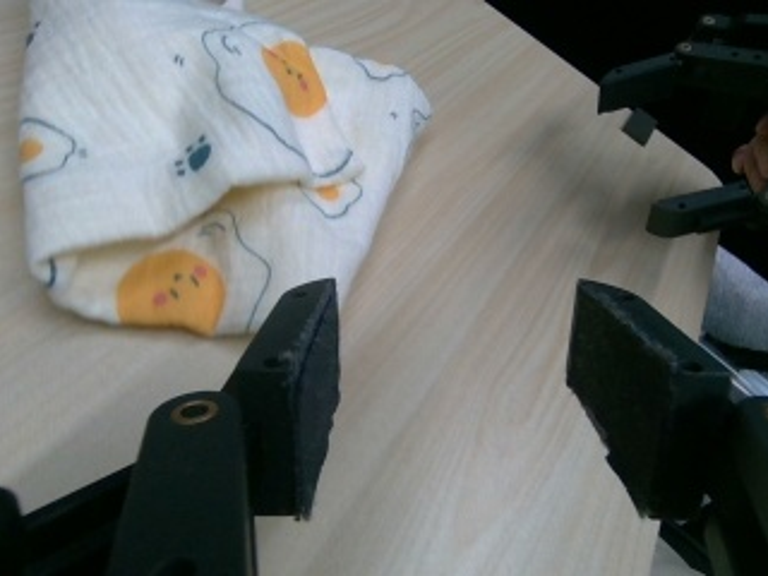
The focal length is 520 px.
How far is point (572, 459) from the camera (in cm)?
20.7
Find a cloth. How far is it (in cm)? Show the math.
Pixel: (217, 138)
Endpoints: (22, 168), (402, 168)
Span in the image = 402 − 22 = 380 px
Physical span ≈ 14.0 cm
Depth = focal length × physical span / span in the image = 520 × 14.0 / 380 = 19.2 cm
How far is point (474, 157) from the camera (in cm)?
29.5
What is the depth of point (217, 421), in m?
0.065
